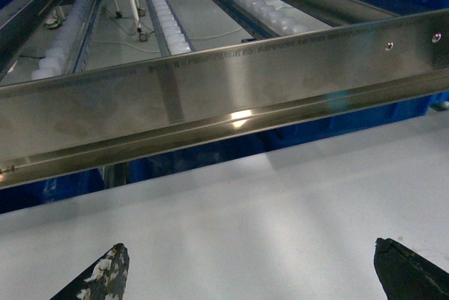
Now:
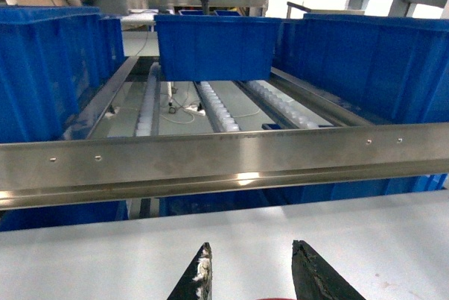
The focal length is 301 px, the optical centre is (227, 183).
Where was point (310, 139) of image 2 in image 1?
[298, 52]
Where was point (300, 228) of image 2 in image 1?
[294, 182]
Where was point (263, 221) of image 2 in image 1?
[243, 177]
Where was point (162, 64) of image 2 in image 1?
out of view
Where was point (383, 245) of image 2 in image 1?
[406, 192]
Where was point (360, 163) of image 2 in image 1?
[375, 82]
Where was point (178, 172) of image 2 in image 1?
[97, 131]
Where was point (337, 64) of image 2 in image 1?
out of view
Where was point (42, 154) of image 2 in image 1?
out of view
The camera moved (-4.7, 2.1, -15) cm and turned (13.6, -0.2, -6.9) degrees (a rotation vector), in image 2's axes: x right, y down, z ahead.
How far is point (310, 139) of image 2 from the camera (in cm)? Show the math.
In image 1: (298, 52)
Lens distortion: small
Corrected for the turn = (298, 52) rotated by (-13.6, 0.2, 6.9) degrees = (304, 139)
Disparity in x = 304 - 310 = -6 px, too small to triangulate
Estimated depth ≈ 45.5 cm
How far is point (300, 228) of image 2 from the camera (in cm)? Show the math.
In image 1: (294, 182)
Lens distortion: small
Corrected for the turn = (294, 182) rotated by (-13.6, 0.2, 6.9) degrees = (292, 263)
Disparity in y = 263 - 228 = 35 px
Pixels from centre = 263 - 183 = 80 px
Depth = (focal length * move down - pixels from centre * move ahead) / disparity = (301 * 2.1 - 80 * (-15)) / 35 = (632.1 - (-1200)) / 35 = 1832.1 / 35 = 52.3 cm
